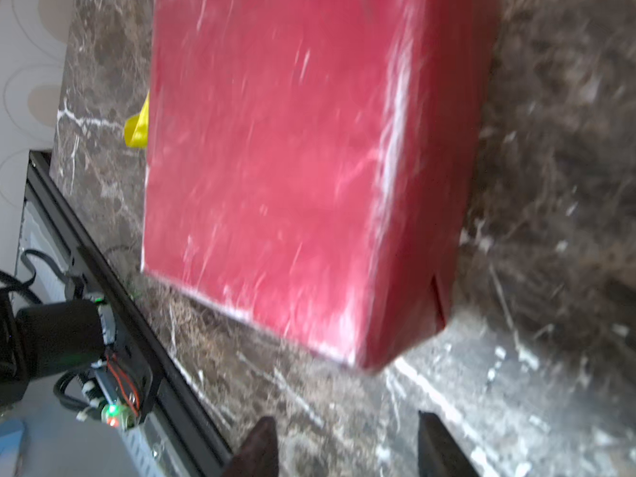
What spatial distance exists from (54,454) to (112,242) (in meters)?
0.34

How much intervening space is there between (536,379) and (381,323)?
0.09 metres

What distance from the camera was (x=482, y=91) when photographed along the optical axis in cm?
12.9

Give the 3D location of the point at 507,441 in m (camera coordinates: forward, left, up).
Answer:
(0.133, -0.084, -0.084)

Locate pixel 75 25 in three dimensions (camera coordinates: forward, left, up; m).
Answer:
(0.402, 0.275, 0.226)

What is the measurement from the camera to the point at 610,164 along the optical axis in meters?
0.11

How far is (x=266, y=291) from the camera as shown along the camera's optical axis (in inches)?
4.44

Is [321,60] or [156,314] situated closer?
[321,60]

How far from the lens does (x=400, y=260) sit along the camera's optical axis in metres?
0.09

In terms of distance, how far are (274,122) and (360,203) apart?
43 mm

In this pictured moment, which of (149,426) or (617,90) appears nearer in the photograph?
(617,90)

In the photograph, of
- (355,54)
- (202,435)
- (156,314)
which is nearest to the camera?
(355,54)

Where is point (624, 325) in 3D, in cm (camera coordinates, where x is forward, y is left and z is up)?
(10.9, -11.3, -3.0)

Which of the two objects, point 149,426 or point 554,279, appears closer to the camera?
point 554,279

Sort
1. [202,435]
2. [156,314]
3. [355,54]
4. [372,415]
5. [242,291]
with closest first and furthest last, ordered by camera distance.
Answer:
[355,54] < [242,291] < [372,415] < [202,435] < [156,314]

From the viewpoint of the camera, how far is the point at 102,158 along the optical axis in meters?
0.37

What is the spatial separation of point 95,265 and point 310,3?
15.12 inches

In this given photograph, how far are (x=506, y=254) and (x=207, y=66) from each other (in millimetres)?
141

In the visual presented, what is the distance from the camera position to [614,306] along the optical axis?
0.11 meters

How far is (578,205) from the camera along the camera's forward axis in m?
0.12

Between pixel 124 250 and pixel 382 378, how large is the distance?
0.30 metres

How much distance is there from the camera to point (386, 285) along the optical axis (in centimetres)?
8.8

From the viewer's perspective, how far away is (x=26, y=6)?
435mm
